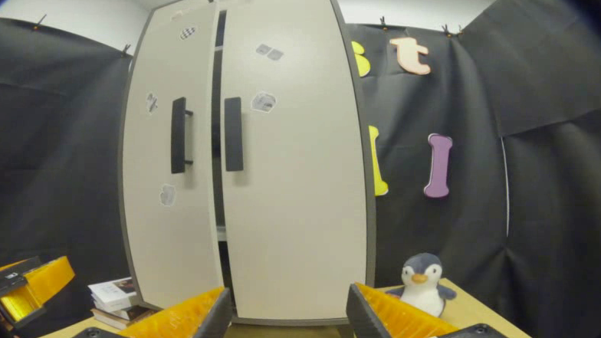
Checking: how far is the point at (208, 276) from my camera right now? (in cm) 40.1 centimetres
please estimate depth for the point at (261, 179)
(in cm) 41.4 centimetres
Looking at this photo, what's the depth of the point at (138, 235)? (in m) 0.448 metres
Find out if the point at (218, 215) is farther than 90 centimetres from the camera No
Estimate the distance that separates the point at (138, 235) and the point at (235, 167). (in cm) 30.9 centimetres
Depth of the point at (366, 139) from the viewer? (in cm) 41.0 centimetres
